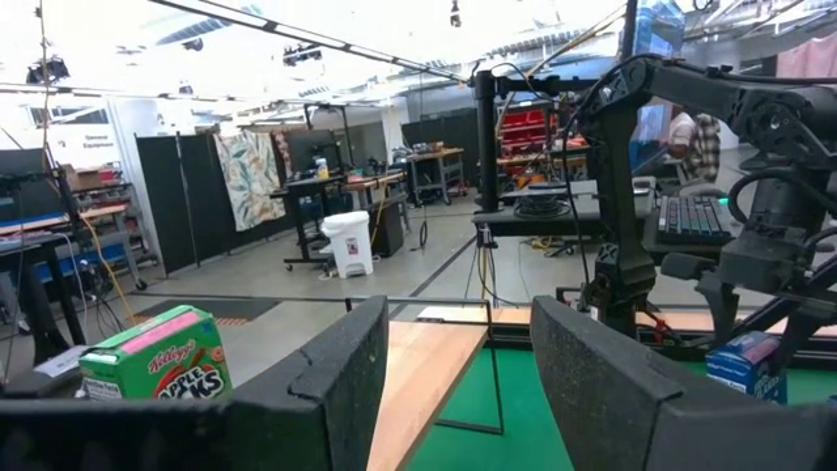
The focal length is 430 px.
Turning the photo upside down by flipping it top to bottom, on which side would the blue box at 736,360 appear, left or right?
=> right
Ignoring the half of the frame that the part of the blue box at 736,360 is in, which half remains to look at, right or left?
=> left
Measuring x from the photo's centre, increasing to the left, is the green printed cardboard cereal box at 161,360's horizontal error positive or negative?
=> positive
